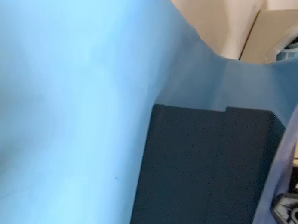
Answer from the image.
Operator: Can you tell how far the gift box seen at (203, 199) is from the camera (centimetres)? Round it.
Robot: The camera is 20 centimetres from the gift box seen at (203, 199).
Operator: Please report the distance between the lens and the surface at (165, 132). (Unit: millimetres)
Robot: Estimated at 218 millimetres.
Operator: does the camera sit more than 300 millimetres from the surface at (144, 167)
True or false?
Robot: false
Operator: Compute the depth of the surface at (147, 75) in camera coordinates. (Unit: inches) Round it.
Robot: Depth: 8 inches.
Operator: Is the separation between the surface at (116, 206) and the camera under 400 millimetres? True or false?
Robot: true
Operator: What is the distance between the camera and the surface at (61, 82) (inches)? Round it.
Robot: About 5 inches from the camera.
